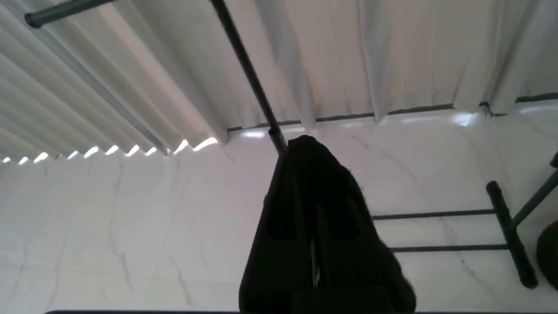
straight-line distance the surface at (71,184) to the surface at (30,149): 0.5 meters
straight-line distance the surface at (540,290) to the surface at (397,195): 0.6 meters
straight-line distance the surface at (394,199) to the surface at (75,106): 1.8 meters
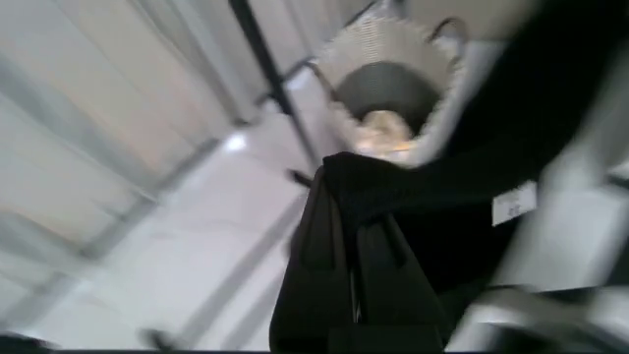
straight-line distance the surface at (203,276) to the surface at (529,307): 1.0 meters
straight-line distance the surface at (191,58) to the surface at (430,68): 0.9 meters
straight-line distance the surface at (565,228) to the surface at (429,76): 0.6 meters
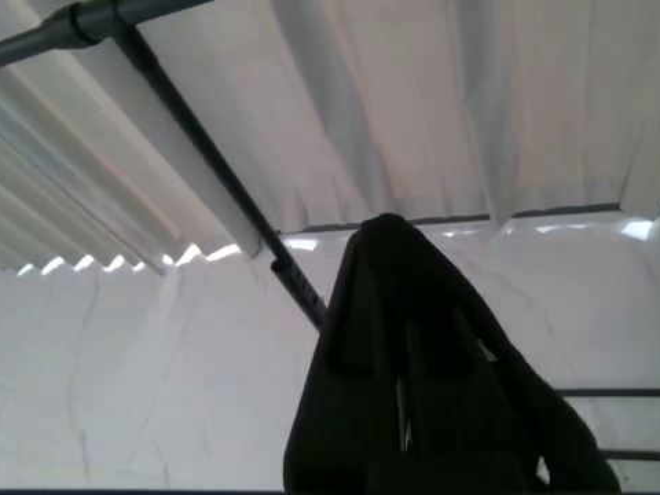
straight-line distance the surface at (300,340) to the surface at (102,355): 0.8 meters
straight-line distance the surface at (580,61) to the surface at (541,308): 0.7 meters
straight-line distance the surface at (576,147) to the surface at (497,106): 0.3 meters
